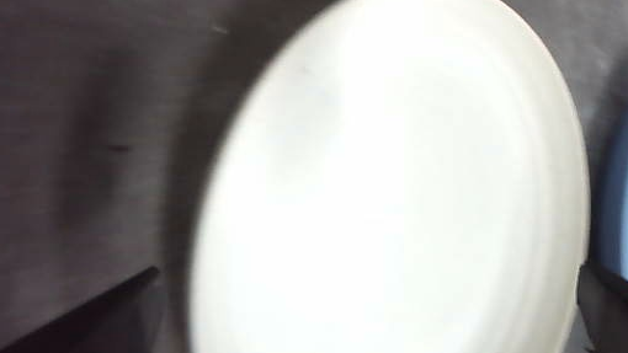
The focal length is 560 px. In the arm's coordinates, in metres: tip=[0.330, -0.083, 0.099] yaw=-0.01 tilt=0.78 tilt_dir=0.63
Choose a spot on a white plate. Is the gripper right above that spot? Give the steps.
White plate: at (390, 242)
Spot straight below the gripper: (233, 251)
Gap right in the image ≈ 0.071 m
Gap up in the image ≈ -0.002 m
Image right, in the arm's axes = (cos(yaw), sin(yaw)) = (cos(-0.01), sin(-0.01)) = (1.000, -0.010)
Image up, in the arm's axes = (-sin(yaw), cos(yaw)) = (0.010, 1.000)
Move = gap right × image right + gap up × image up = 0.071 × (1.000, -0.010) + (-0.002) × (0.010, 1.000) = (0.071, -0.003) m
New position = tip + move = (0.330, -0.083) + (0.071, -0.003) = (0.401, -0.086) m
Distance to move = √(0.071² + (-0.003)²) = 0.071 m
Lined up (within 0.02 m)? 0.071 ≥ 0.02, so no
